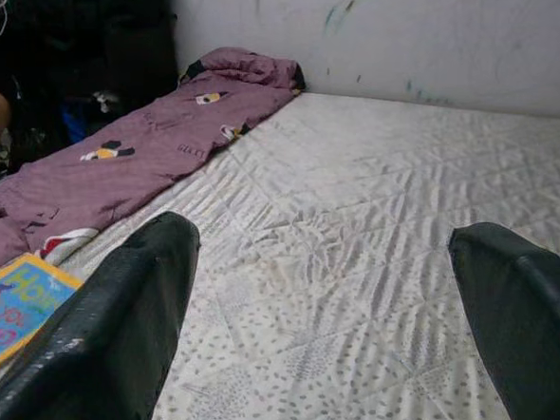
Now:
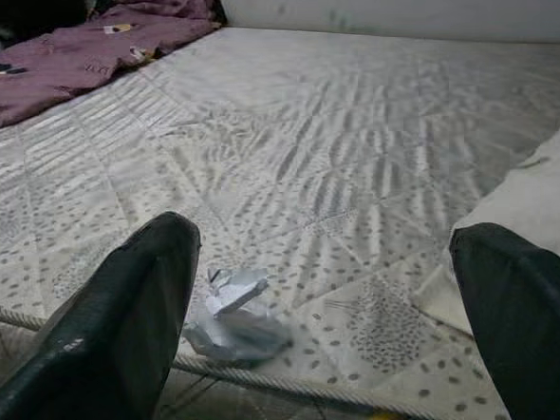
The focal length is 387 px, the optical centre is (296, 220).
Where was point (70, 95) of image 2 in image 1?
[172, 181]
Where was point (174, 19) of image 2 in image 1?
[257, 87]
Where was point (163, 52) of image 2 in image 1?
[249, 127]
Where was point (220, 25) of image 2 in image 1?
[300, 91]
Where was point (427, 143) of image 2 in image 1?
hidden
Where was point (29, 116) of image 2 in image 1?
[141, 206]
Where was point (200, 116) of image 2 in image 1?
[291, 216]
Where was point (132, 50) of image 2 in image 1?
[223, 130]
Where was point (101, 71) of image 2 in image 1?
[197, 154]
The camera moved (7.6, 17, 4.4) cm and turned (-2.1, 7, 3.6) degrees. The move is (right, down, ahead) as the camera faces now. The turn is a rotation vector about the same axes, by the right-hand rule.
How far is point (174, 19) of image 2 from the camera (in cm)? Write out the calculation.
Match in image 1: (257, 87)
Lens distortion: small
Corrected for the turn = (257, 87) rotated by (2.1, -7, -3.6) degrees = (198, 72)
Disparity in y = 72 - 19 = 53 px
Pixels from centre = 72 - 220 = -148 px
Depth = (focal length * move down - pixels from centre * move ahead) / disparity = (387 * 17 - (-148) * 4.4) / 53 = (6579 - (-651.2)) / 53 = 7230.2 / 53 = 136.4 cm
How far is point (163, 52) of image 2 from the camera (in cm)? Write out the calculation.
Match in image 1: (249, 127)
Lens distortion: small
Corrected for the turn = (249, 127) rotated by (2.1, -7, -3.6) degrees = (193, 114)
Disparity in y = 114 - 52 = 62 px
Pixels from centre = 114 - 220 = -106 px
Depth = (focal length * move down - pixels from centre * move ahead) / disparity = (387 * 17 - (-106) * 4.4) / 62 = (6579 - (-466.4)) / 62 = 7045.4 / 62 = 113.6 cm
